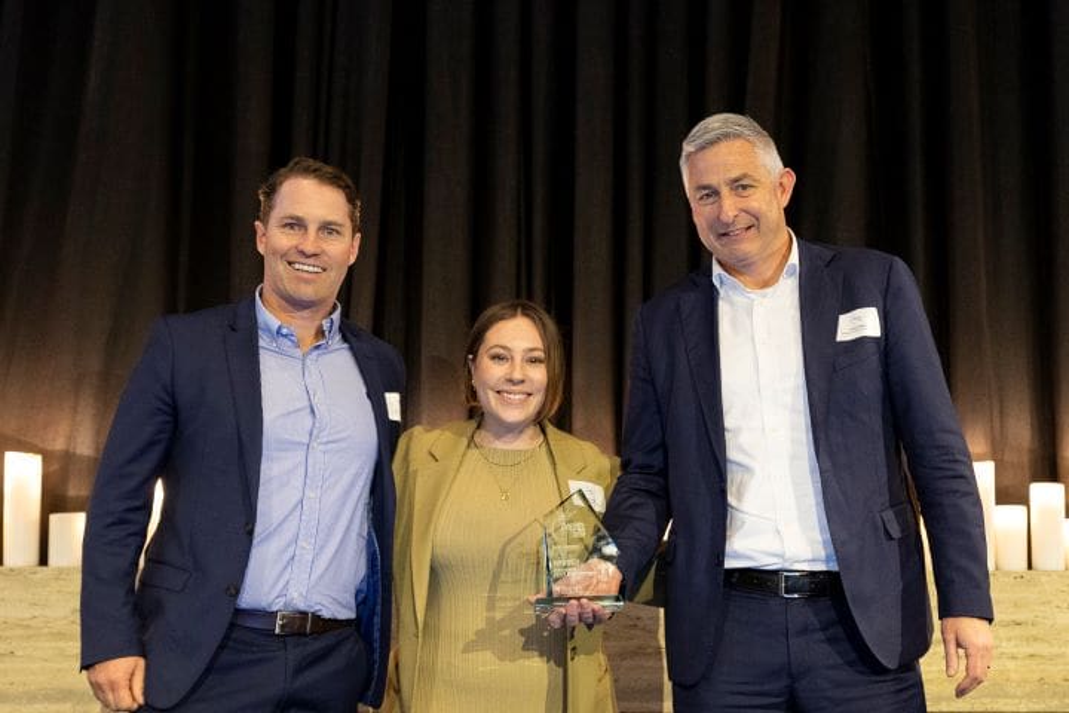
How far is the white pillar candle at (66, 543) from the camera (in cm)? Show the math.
Edge pixels: (67, 512), (67, 567)
Real size ≈ 15.1 cm
Size in pixels = 567 - 512 = 55 px
Focal length ≈ 1190 px
Distance = focal length * real size / size in pixels = 1190 * 15.1 / 55 = 326.7 cm
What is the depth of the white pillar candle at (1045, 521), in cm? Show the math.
Edge pixels: (1047, 482), (1048, 570)
Real size ≈ 24.5 cm
Size in pixels = sqrt((1048 - 1047)^2 + (570 - 482)^2) = 88 px
Distance = focal length * real size / size in pixels = 1190 * 24.5 / 88 = 331.3 cm
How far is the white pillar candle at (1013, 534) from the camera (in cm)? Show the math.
Edge pixels: (1010, 504), (1011, 571)
Real size ≈ 18.6 cm
Size in pixels = sqrt((1011 - 1010)^2 + (571 - 504)^2) = 67 px
Distance = focal length * real size / size in pixels = 1190 * 18.6 / 67 = 330.4 cm
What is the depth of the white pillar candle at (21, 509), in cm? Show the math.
Edge pixels: (22, 452), (19, 567)
Real size ≈ 31.2 cm
Size in pixels = sqrt((22 - 19)^2 + (567 - 452)^2) = 115 px
Distance = focal length * real size / size in pixels = 1190 * 31.2 / 115 = 322.9 cm
